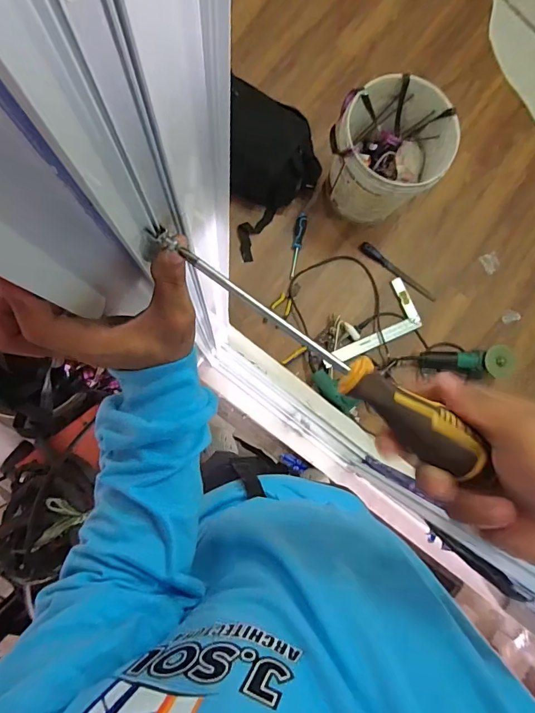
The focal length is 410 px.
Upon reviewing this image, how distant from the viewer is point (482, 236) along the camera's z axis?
1.440 metres

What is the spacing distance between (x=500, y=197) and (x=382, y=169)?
1.644 ft

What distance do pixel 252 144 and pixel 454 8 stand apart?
1031 mm

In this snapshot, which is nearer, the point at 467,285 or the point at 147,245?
the point at 147,245

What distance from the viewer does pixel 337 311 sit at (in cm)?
135.4

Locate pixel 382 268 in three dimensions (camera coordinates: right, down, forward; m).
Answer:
(0.388, -0.300, 1.402)

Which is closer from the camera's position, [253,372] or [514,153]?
[253,372]

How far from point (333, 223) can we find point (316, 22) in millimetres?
760

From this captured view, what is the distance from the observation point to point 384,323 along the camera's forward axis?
1.362m

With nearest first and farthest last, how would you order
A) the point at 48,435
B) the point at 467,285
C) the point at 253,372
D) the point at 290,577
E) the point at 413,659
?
1. the point at 413,659
2. the point at 290,577
3. the point at 48,435
4. the point at 253,372
5. the point at 467,285

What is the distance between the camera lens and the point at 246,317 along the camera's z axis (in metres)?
1.310

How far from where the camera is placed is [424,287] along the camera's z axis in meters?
1.407

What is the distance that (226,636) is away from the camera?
232 millimetres

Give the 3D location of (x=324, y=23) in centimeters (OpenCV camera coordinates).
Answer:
(20.6, -120.3, 149.3)

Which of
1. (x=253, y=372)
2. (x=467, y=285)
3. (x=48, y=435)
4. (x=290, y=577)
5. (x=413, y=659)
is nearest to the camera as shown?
(x=413, y=659)

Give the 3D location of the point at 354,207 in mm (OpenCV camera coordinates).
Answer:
(266, -457, 1268)

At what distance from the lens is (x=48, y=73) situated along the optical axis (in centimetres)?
11.5

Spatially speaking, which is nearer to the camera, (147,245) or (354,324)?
(147,245)

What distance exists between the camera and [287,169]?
128.3 cm

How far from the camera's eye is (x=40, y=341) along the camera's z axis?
0.240 m

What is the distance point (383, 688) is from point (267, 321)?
45.78 inches

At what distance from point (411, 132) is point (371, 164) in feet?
0.476

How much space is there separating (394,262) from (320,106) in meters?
0.608
